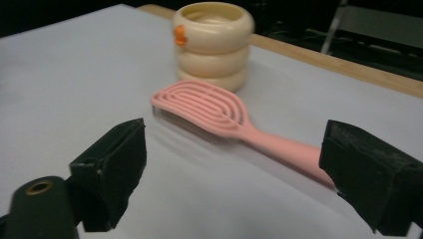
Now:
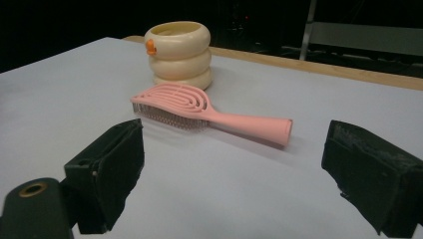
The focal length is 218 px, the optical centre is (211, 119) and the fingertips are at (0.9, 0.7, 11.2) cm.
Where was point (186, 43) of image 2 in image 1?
[222, 35]
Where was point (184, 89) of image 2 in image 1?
[215, 92]
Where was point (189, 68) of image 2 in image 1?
[222, 65]
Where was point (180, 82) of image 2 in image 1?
[209, 80]
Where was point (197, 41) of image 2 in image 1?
[236, 34]
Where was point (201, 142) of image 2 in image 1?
[232, 165]
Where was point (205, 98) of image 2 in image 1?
[241, 108]
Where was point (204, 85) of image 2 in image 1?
[235, 85]
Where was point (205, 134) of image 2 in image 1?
[239, 155]
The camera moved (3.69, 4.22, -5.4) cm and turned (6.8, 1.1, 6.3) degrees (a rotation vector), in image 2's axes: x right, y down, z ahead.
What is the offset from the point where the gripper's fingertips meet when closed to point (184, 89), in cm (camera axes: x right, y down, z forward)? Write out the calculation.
Same point in image 1: (215, 92)
Lens distortion: small
Without the rotation = (215, 92) rotated by (-6.8, -1.1, -6.3) degrees = (209, 118)
Shift in y = 118 - 89 = 29 px
Pixels from centre = 118 - 119 = -1 px
Depth = (focal length × move down - pixels from centre × move ahead) / shift = (218 × 4.22 - (-1) × (-5.4)) / 29 = (919.96 - 5.4) / 29 = 914.56 / 29 = 31.5 cm
Right of the camera = (x - centre x) × depth / focal length = (184 - 211) × 31.5 / 218 = -3.9 cm
Down from the camera = (y - centre y) × depth / focal length = (89 - 119) × 31.5 / 218 = -4.3 cm
Offset = (right, down, depth) - fingertips = (-3.9, -4.3, 31.5) - (0.9, 0.7, 11.2) = (-4.8, -5.0, 20.3) cm
Between the fingers? no
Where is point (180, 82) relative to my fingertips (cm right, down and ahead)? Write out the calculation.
Same point in image 1: (209, 80)
Lens distortion: small
Without the rotation = (209, 80) rotated by (-6.8, -1.1, -6.3) degrees = (202, 107)
Shift in y = 107 - 82 = 25 px
Pixels from centre = 107 - 119 = -12 px
Depth = (focal length × move down - pixels from centre × move ahead) / shift = (218 × 4.22 - (-12) × (-5.4)) / 25 = (919.96 - 64.8) / 25 = 855.16 / 25 = 34.2 cm
Right of the camera = (x - centre x) × depth / focal length = (180 - 211) × 34.2 / 218 = -4.9 cm
Down from the camera = (y - centre y) × depth / focal length = (82 - 119) × 34.2 / 218 = -5.8 cm
Offset = (right, down, depth) - fingertips = (-4.9, -5.8, 34.2) - (0.9, 0.7, 11.2) = (-5.8, -6.5, 23.0) cm
Between the fingers? no
